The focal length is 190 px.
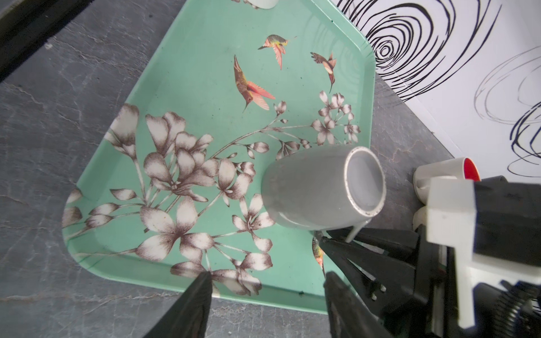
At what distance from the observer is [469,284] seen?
0.391 feet

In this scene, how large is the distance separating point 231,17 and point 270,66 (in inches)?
2.89

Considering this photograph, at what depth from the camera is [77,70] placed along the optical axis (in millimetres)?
162

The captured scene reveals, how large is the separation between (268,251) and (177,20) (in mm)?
254

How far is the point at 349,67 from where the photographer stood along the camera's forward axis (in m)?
0.347

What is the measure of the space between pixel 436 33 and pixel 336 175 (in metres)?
0.429

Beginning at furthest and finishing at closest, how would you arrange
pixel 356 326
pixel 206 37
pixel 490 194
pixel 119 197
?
pixel 206 37 → pixel 119 197 → pixel 490 194 → pixel 356 326

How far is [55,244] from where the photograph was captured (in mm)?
135

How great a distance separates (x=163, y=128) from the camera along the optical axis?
0.180 meters

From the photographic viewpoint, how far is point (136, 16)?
0.193 metres

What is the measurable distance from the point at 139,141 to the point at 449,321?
0.275 meters

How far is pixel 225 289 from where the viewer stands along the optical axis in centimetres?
17.2

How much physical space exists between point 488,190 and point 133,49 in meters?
0.299

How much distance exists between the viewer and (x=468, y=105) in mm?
452

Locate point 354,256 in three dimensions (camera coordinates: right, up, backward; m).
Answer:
(0.080, -0.074, -0.177)

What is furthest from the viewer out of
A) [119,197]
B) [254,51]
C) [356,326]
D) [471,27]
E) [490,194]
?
[471,27]

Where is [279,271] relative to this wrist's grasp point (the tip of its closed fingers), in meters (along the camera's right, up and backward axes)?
(0.012, -0.052, -0.115)

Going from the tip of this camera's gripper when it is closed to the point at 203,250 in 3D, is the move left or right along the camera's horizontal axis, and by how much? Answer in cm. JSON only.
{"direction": "left", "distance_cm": 6.0}

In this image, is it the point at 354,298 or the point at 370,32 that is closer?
the point at 354,298

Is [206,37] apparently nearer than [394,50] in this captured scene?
Yes

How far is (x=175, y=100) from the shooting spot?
190 millimetres

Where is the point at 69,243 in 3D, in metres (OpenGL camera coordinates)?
(-0.135, -0.045, -0.128)

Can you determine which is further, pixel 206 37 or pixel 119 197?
pixel 206 37

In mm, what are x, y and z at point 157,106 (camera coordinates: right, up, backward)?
(-107, 59, -181)

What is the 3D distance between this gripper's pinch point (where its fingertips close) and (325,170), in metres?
0.093

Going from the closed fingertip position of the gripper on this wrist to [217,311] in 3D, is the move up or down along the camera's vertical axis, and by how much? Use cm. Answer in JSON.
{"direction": "down", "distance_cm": 7.1}

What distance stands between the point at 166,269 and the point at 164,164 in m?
0.085
